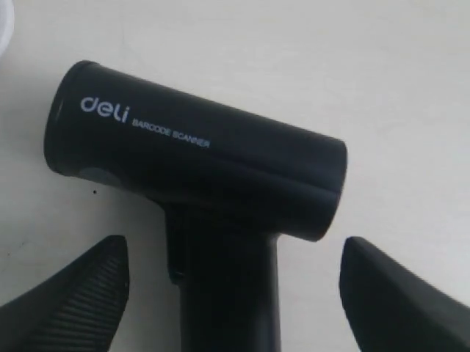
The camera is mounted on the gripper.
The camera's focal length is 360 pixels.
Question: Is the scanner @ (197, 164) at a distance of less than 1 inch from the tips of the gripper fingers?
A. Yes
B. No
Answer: B. No

